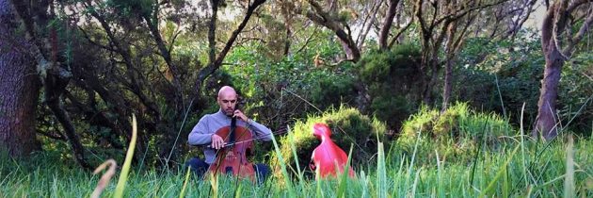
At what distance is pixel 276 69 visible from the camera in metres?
11.2

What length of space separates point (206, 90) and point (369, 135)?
2.15 meters

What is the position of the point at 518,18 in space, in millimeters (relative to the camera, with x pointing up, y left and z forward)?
(2260, -6224, 17000)

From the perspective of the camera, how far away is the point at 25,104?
6789 mm

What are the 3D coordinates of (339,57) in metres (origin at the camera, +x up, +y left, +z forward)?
(1.00, -1.03, 14.52)

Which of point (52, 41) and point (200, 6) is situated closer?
point (52, 41)

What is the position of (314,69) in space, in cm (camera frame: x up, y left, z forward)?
(59, -36, 1202)

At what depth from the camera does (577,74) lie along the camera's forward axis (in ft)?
34.9

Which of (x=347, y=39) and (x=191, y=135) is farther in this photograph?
(x=347, y=39)

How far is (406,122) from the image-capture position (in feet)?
25.9

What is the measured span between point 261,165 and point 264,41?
308 cm

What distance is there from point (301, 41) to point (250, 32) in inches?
244

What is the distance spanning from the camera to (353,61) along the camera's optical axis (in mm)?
11188

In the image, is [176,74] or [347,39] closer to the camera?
[176,74]

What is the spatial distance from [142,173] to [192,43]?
2772mm

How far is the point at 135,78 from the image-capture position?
22.6 feet

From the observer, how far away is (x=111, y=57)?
21.3 feet

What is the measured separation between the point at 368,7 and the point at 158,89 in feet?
30.7

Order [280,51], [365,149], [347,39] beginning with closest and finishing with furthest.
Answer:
1. [365,149]
2. [280,51]
3. [347,39]

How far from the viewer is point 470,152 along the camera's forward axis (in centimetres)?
555

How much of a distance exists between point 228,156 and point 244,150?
18 centimetres

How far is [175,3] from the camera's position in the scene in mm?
6527

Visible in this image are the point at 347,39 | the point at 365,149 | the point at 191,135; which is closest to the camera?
the point at 191,135
